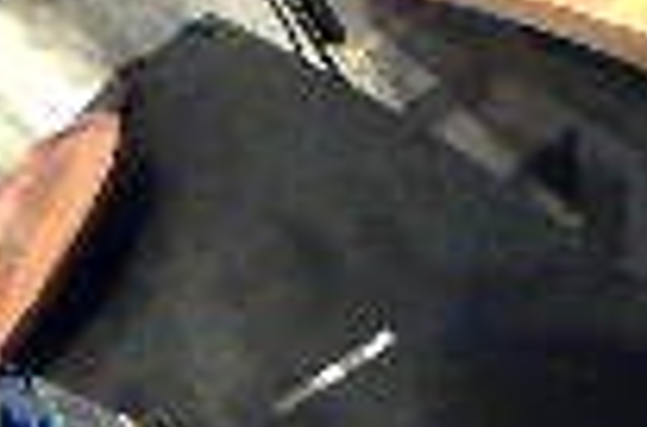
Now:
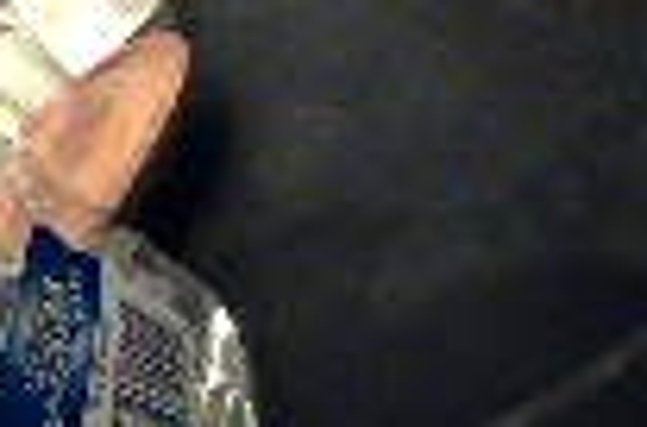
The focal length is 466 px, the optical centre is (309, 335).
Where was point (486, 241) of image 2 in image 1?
[295, 280]
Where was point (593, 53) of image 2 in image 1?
[403, 129]
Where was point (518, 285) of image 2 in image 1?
[308, 309]
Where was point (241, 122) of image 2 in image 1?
[161, 187]
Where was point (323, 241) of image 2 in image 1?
[200, 282]
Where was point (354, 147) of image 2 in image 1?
[230, 211]
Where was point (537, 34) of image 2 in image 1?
[368, 115]
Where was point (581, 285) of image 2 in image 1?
[346, 307]
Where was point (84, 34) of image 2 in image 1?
[46, 105]
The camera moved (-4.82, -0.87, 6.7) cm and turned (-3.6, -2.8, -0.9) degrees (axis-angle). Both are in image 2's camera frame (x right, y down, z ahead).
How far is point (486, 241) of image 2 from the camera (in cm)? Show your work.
Match in image 1: (295, 280)
Lens distortion: too large to triangulate
Depth ≈ 13.2 cm
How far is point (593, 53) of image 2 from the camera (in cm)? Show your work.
Match in image 1: (403, 129)
Lens distortion: too large to triangulate
Depth ≈ 14.2 cm
